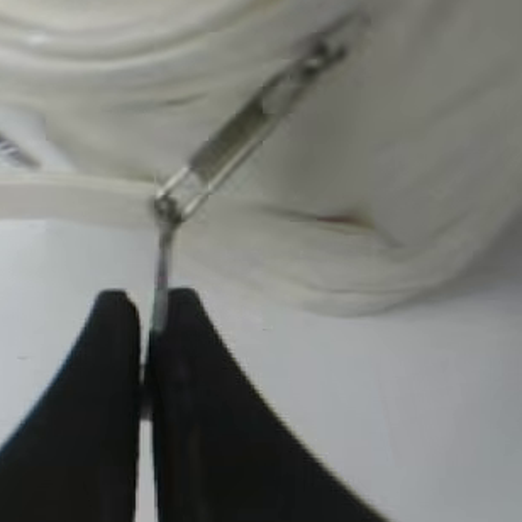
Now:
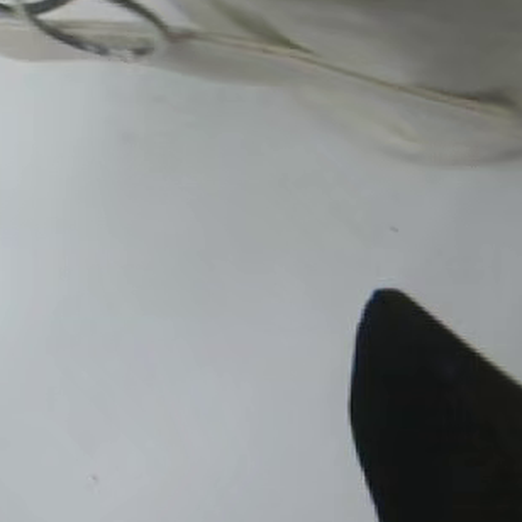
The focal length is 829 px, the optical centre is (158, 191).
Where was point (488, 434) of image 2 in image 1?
on the gripper
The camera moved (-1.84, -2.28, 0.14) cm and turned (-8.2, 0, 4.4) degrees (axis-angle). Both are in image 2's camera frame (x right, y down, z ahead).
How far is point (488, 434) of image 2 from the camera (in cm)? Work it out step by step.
Same point in image 1: it moves with the camera, so can't triangulate
Estimated depth ≈ 8.2 cm
